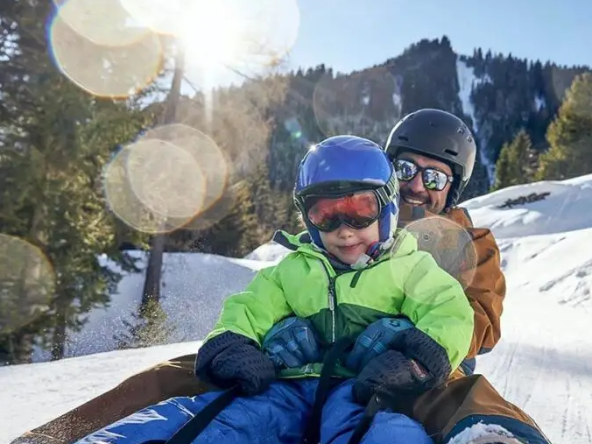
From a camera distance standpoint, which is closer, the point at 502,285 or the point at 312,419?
the point at 312,419

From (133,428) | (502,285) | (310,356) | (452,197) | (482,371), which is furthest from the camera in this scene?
(482,371)

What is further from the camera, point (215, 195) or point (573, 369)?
point (215, 195)

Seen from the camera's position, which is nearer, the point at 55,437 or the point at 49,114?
the point at 55,437

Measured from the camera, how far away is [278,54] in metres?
13.6

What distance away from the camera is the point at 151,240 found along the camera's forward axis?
12856mm

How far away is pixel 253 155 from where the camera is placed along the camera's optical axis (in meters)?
14.5

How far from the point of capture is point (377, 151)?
230 centimetres

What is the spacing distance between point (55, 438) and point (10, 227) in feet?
21.1

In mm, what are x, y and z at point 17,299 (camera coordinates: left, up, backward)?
(3485, -984, -7697)

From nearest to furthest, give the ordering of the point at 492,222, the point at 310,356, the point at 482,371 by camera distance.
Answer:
the point at 310,356
the point at 482,371
the point at 492,222

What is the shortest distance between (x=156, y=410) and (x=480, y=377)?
976 mm

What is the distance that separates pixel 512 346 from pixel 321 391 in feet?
14.0

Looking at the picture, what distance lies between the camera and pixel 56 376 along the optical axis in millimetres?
4164

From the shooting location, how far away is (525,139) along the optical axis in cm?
4401

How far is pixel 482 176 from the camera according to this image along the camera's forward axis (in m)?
71.8

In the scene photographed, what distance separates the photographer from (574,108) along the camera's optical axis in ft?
113

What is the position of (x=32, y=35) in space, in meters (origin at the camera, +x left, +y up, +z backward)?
(3.31, 2.35, -7.90)

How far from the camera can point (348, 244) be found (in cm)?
227

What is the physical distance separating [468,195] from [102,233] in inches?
2022

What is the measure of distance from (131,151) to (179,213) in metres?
4.52

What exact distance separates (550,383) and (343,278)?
2784 mm

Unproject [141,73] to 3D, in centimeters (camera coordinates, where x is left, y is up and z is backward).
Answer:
(244, 237, -975)
